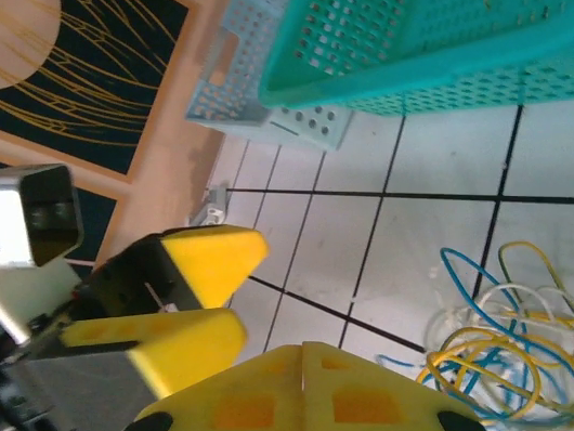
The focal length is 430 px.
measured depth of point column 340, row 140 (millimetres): 406
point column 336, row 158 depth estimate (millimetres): 407
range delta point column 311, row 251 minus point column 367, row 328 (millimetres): 87
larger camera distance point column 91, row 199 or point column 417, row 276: point column 91, row 199
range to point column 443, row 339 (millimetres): 255
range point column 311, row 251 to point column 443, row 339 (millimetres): 163
